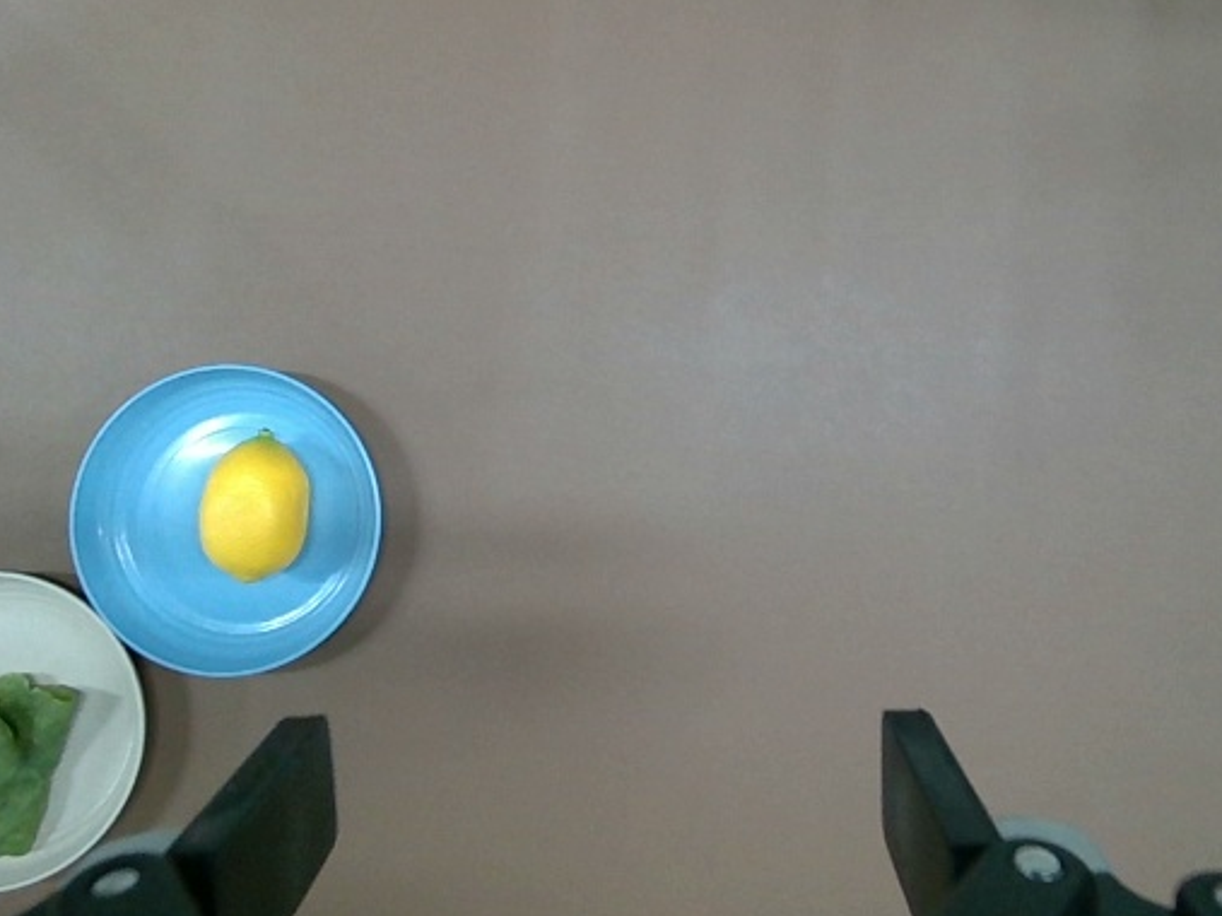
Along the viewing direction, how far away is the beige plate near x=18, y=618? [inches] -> Its depth is about 23.8 in.
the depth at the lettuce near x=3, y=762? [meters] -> Somewhere near 0.581 m.
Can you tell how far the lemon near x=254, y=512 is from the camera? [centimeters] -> That's 55.6 cm.
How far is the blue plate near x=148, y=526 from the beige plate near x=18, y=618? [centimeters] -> About 10.2 cm, straight-line.
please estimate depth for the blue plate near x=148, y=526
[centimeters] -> Somewhere near 61.1 cm.
